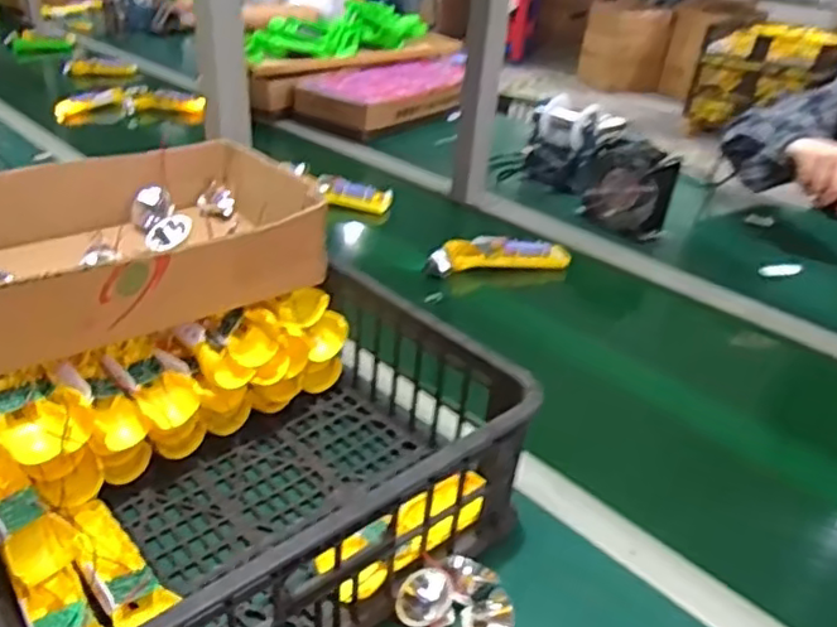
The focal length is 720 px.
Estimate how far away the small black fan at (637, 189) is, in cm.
105.6
